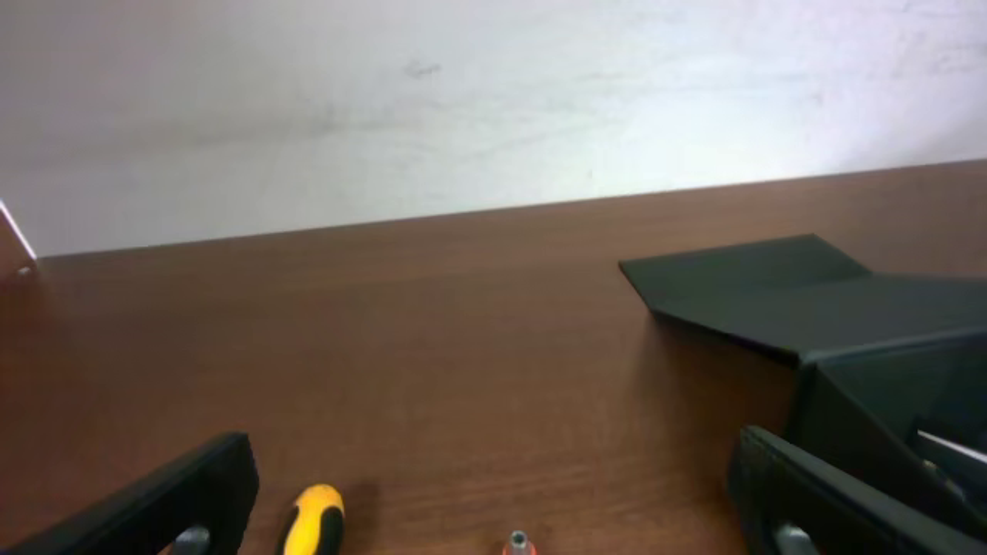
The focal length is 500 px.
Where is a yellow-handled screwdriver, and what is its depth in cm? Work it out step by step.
Pixel: (306, 523)
Opposite edges: (290, 519), (343, 519)
Apparent size = 343 − 290 = 53 px
Real size ≈ 2.4 cm
Depth = focal length × real size / apparent size = 500 × 2.4 / 53 = 22.6 cm
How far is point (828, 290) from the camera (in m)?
0.407
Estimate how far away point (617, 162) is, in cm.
62.0
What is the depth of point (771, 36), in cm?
55.7
